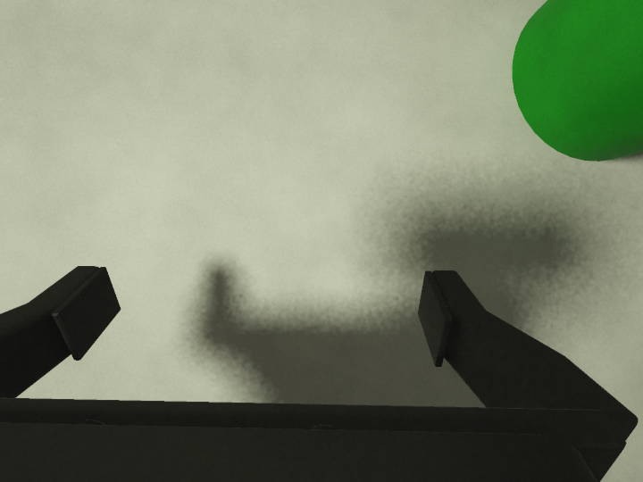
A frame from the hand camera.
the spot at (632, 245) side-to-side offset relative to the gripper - Right: 0.17 m
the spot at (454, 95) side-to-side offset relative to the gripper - Right: 0.08 m
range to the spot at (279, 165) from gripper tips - 0.08 m
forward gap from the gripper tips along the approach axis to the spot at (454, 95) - 0.10 m
